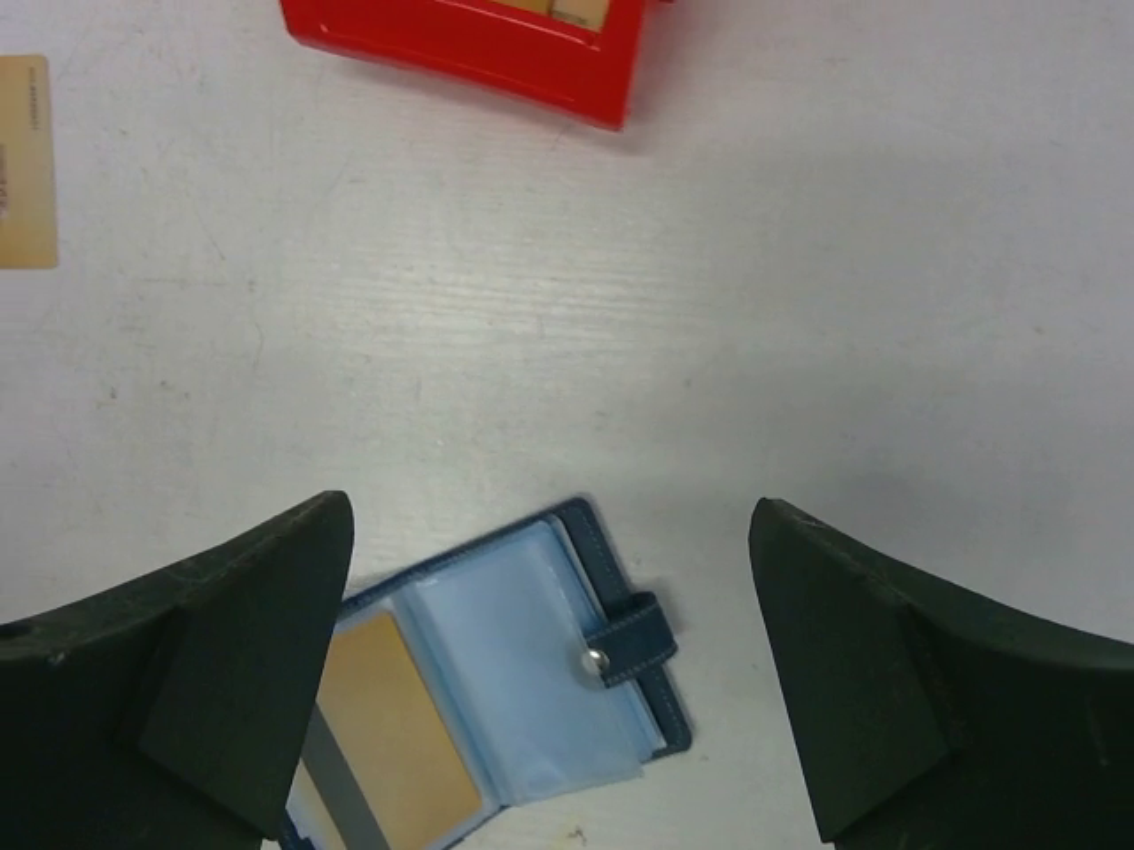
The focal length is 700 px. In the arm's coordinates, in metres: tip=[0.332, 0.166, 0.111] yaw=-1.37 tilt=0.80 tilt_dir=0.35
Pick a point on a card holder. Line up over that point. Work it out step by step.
Card holder: pixel (493, 677)
Going straight down, the gripper lands at: (600, 450)
Offset right in the picture ≈ -0.038 m
Offset up in the picture ≈ -0.085 m
Picture right, in the arm's axes = (cos(yaw), sin(yaw)) = (cos(-1.37), sin(-1.37)) = (0.199, -0.980)
Picture up, in the arm's axes = (-sin(yaw), cos(yaw)) = (0.980, 0.199)
Move = offset right × picture right + offset up × picture up = -0.038 × (0.199, -0.980) + (-0.085) × (0.980, 0.199) = (-0.091, 0.020) m
Goal = tip + move = (0.332, 0.166) + (-0.091, 0.020) = (0.241, 0.186) m
Length of the move = √((-0.091)² + 0.020²) = 0.093 m
Lined up before the move (within 0.02 m)? 0.093 ≥ 0.02, so no
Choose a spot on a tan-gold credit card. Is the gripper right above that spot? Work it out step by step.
Tan-gold credit card: pixel (29, 231)
Going straight down, the gripper lands at: (600, 450)
Offset right in the picture ≈ -0.239 m
Offset up in the picture ≈ 0.086 m
Picture right, in the arm's axes = (cos(yaw), sin(yaw)) = (cos(-1.37), sin(-1.37)) = (0.199, -0.980)
Picture up, in the arm's axes = (-sin(yaw), cos(yaw)) = (0.980, 0.199)
Move = offset right × picture right + offset up × picture up = -0.239 × (0.199, -0.980) + 0.086 × (0.980, 0.199) = (0.037, 0.251) m
Goal = tip + move = (0.332, 0.166) + (0.037, 0.251) = (0.369, 0.417) m
Length of the move = √(0.037² + 0.251²) = 0.254 m
Lined up (within 0.02 m)? 0.254 ≥ 0.02, so no
